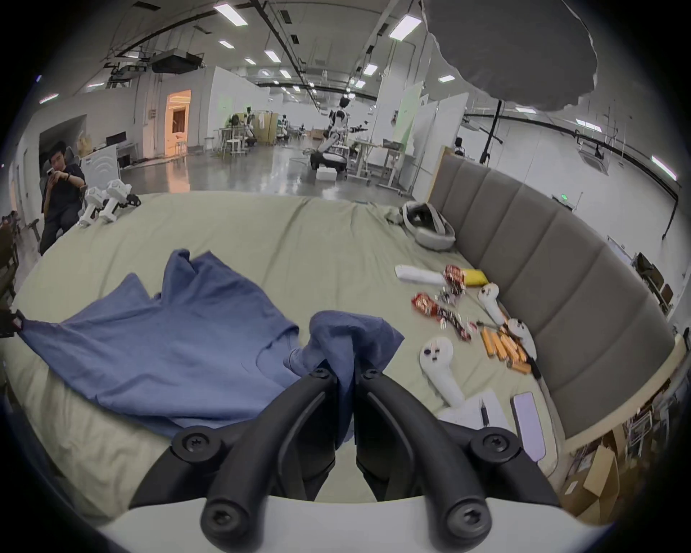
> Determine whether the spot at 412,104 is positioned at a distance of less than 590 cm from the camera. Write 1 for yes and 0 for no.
1
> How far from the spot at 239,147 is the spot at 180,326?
About 564.2 cm.
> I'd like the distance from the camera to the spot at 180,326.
27.2 cm or so.
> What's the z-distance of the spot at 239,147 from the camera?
Roughly 408.6 cm.
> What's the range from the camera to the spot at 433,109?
Around 234.7 cm.
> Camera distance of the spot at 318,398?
Roughly 7.4 cm.
